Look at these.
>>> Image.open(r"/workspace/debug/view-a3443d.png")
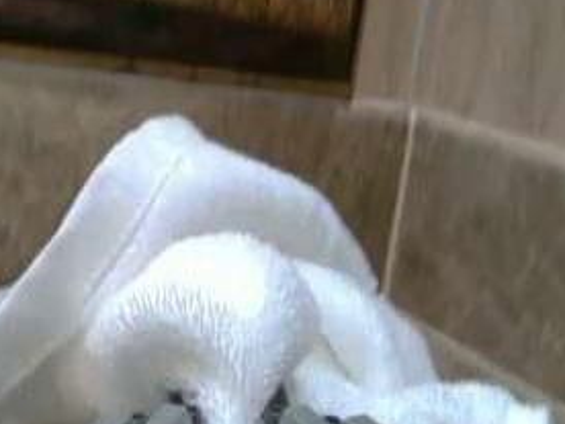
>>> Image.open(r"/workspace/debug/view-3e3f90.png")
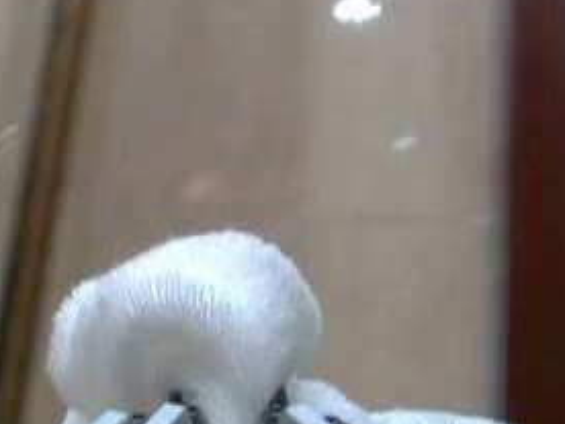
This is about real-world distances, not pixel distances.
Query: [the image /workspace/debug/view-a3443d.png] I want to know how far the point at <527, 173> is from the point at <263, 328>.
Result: roughly 32.3cm
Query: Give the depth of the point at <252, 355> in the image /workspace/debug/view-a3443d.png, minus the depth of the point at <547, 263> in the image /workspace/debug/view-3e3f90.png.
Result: -35.0cm
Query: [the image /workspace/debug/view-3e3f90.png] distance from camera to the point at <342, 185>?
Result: roughly 61.7cm
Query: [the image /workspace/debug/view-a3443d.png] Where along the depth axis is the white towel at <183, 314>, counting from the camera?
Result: roughly 17.5cm
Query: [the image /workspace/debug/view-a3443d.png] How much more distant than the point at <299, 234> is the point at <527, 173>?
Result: roughly 21.0cm
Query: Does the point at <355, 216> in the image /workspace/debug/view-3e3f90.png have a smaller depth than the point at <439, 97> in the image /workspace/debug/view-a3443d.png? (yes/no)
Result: no
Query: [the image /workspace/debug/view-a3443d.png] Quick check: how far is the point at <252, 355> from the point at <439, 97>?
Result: roughly 36.7cm
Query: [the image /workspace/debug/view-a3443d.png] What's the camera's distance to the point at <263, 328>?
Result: roughly 17.5cm
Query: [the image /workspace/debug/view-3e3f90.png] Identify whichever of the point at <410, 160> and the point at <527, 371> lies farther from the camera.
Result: the point at <410, 160>
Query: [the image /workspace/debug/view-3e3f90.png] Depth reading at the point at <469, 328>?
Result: roughly 55.4cm
